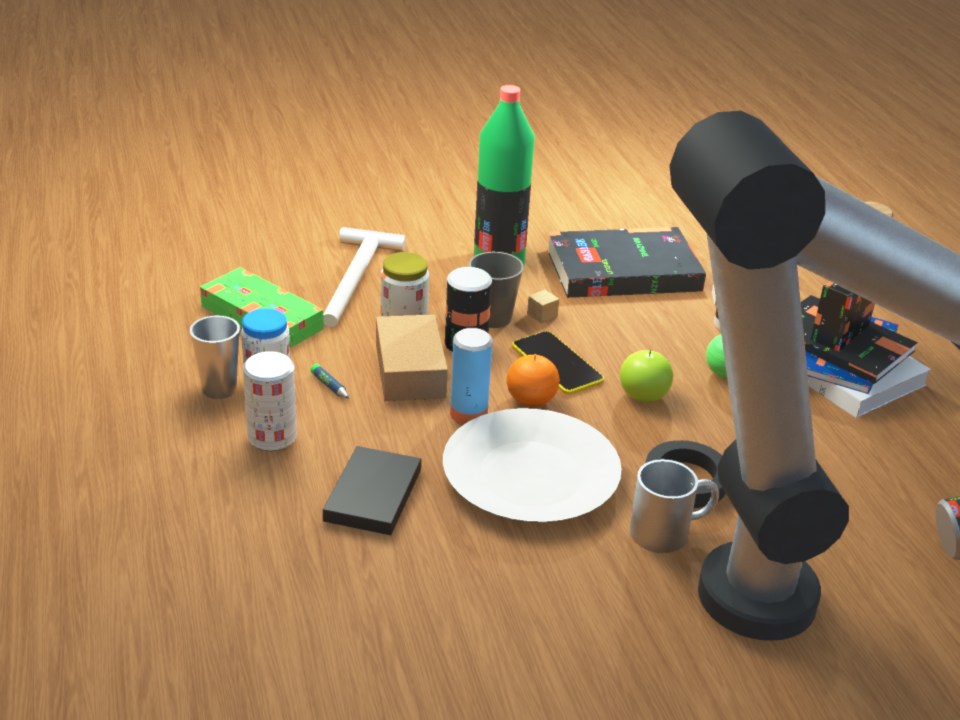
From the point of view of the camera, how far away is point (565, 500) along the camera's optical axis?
165.2 cm

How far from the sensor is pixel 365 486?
5.350 ft

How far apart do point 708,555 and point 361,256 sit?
842 millimetres

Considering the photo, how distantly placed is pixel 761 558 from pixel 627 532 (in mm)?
218

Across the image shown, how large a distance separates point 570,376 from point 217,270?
2.062ft

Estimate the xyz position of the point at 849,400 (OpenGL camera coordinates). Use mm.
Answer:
(534, -58, -1842)

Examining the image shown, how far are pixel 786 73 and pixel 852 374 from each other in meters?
1.297

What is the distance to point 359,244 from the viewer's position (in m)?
2.179

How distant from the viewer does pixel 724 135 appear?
117.2cm

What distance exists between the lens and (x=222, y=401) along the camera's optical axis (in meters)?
1.800

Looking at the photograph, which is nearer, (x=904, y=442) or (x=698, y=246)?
(x=904, y=442)

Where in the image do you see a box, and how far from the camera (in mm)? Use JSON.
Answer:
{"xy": [411, 358], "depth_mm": 1821}

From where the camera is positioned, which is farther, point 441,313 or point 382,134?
point 382,134

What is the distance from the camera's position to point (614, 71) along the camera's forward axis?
2906mm

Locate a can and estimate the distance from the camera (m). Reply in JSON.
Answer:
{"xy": [470, 375], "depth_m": 1.726}

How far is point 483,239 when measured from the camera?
6.891 feet

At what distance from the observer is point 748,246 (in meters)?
1.156

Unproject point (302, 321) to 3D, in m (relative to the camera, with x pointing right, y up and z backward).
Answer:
(-0.267, 0.058, -1.916)

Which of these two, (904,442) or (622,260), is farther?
(622,260)
